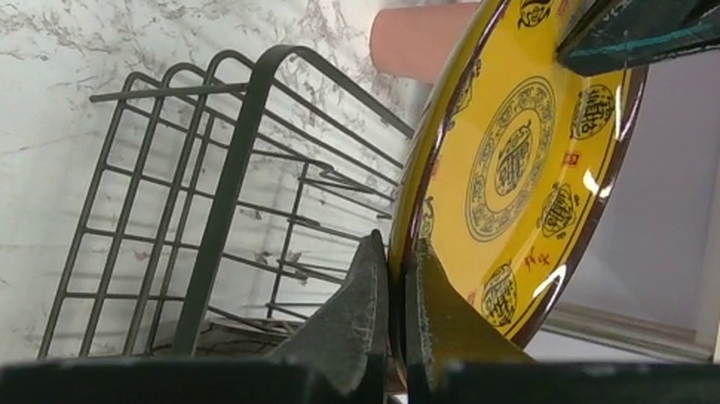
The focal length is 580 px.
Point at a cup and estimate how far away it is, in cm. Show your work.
Position in the image: (419, 40)
Edges: (422, 6), (427, 83)
Size in pixels = sqrt((427 - 422)**2 + (83 - 6)**2) = 77 px
Real size ~ 6.9 cm
Depth = focal length * real size / size in pixels = 580 * 6.9 / 77 = 52.0 cm
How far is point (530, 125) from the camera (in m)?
0.19
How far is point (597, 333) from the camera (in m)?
0.57
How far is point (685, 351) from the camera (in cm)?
54.7
